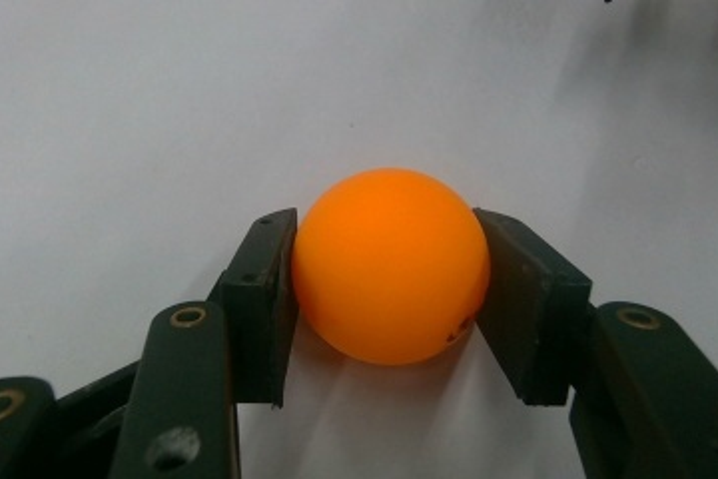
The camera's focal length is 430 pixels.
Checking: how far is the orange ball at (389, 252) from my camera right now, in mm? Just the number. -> 67
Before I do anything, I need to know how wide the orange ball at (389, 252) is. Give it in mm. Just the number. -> 34
